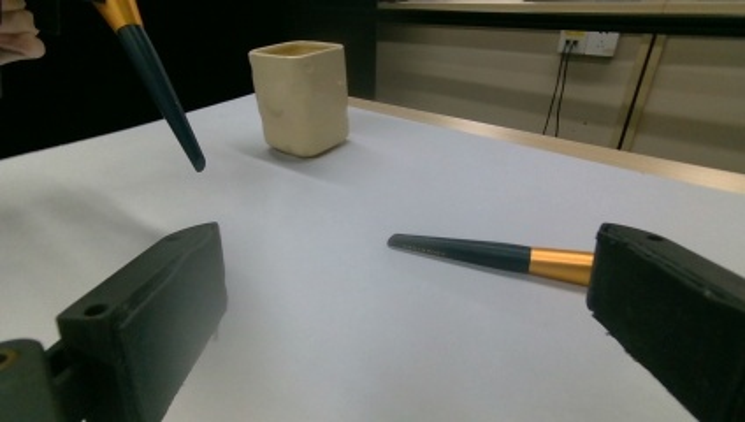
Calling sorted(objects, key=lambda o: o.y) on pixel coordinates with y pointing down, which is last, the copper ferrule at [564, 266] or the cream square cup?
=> the copper ferrule
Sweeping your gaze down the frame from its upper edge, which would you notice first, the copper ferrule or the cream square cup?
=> the cream square cup
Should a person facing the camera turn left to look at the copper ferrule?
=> yes
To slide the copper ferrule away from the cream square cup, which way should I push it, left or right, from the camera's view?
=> right
